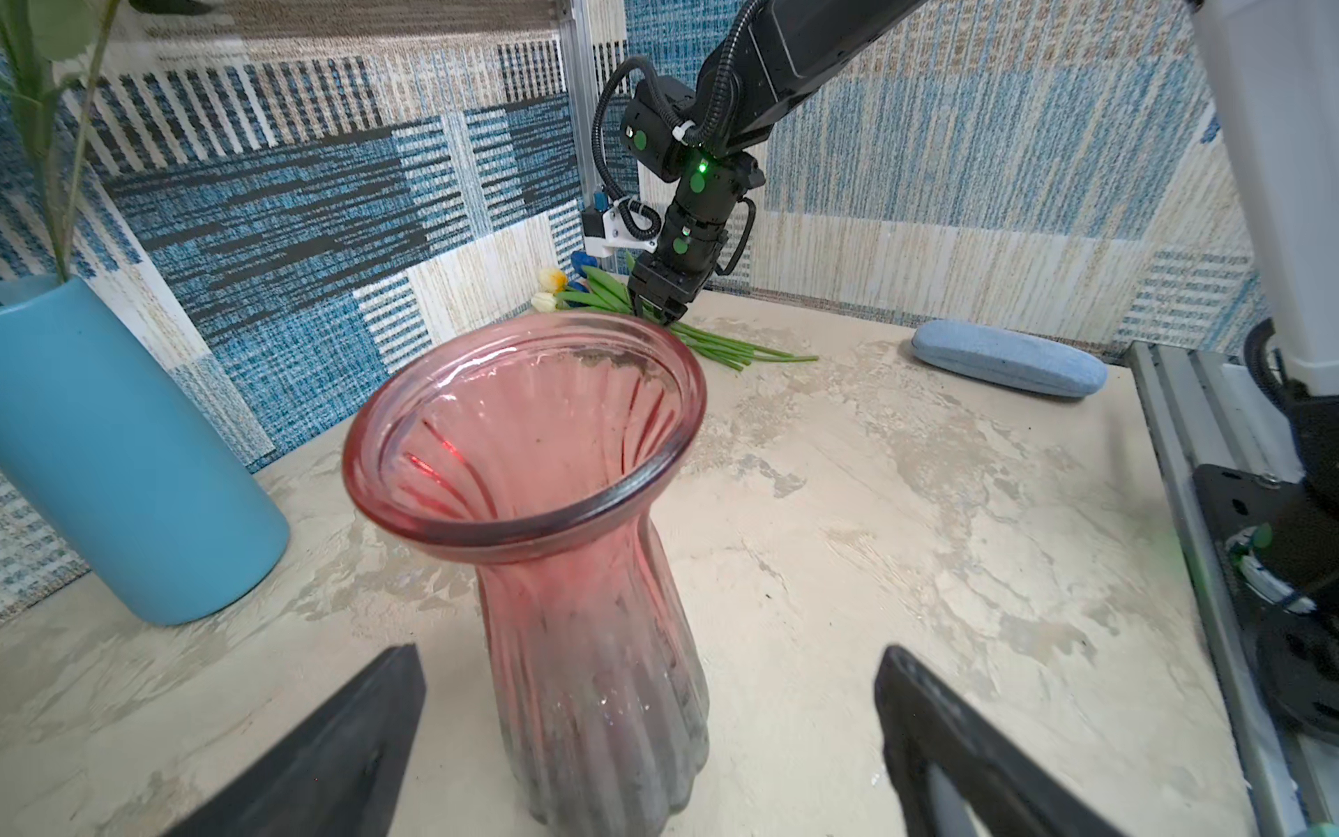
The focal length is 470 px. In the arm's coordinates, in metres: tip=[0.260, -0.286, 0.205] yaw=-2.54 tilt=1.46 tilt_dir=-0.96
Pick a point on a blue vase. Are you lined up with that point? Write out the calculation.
Blue vase: at (114, 455)
Spot straight below the gripper: below the picture
Offset right in the picture ~ -0.315 m
Offset up in the picture ~ 0.168 m
Picture right, in the arm's axes = (cos(yaw), sin(yaw)) = (cos(-2.54), sin(-2.54)) = (-0.824, -0.566)
Picture up, in the arm's axes = (-sin(yaw), cos(yaw)) = (0.566, -0.824)
Move = offset right * picture right + offset up * picture up = -0.315 * (-0.824, -0.566) + 0.168 * (0.566, -0.824) = (0.355, 0.040) m
Target = tip + move = (0.260, -0.286) + (0.355, 0.040) = (0.615, -0.246) m
Length of the move = sqrt(0.355**2 + 0.040**2) = 0.357 m
Lined up (within 0.02 m)? 0.357 >= 0.02, so no
